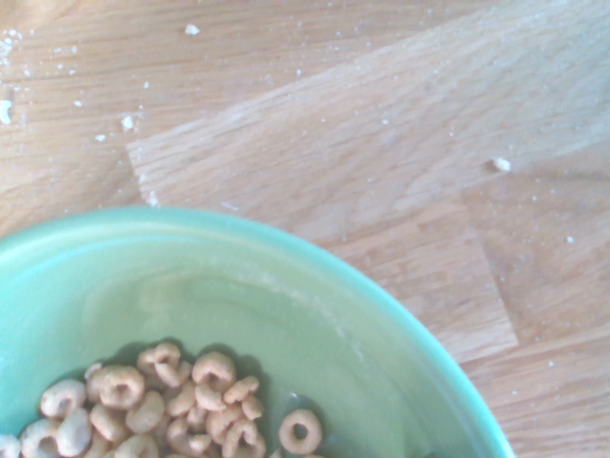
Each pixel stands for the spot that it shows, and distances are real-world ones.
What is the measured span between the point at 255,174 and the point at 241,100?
0.081 feet

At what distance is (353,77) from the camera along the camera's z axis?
0.604 ft

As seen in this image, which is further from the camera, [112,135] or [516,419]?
[112,135]

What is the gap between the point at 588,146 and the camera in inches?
6.82

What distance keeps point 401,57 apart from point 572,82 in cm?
5.1

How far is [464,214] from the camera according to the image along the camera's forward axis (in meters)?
0.177

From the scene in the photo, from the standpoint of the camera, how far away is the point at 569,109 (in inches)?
6.87

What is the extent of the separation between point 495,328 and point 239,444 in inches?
3.24

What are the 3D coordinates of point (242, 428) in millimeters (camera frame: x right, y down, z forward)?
(-18, 59, 166)

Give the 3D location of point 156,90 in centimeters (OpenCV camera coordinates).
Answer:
(-5.0, -4.4, 19.3)

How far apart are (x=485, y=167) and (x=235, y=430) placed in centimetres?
10.7

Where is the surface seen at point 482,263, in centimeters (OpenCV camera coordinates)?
(5.3, 1.2, 17.5)

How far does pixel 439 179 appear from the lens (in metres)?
0.179

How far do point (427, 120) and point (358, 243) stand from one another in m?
0.044

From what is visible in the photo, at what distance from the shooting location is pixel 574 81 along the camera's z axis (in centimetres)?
17.5

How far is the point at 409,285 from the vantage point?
0.178 m

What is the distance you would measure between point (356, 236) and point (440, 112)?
1.82 inches

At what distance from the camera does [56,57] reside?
0.649ft

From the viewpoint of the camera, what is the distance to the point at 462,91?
0.179 m
